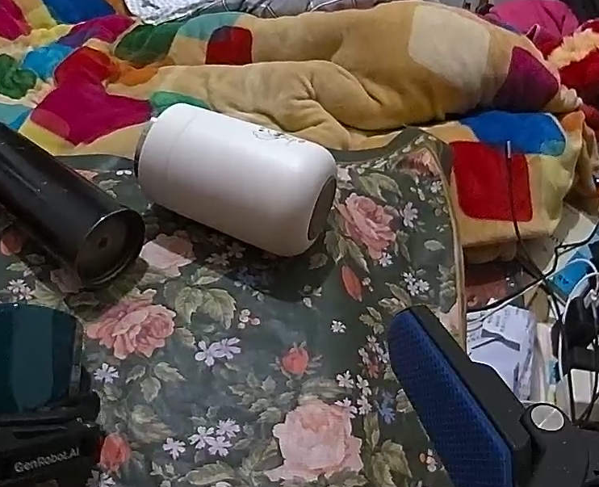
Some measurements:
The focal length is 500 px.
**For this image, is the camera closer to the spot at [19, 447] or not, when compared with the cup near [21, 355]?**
Yep.

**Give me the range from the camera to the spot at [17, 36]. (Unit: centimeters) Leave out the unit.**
80.6

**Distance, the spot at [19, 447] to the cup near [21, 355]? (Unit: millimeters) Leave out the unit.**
87

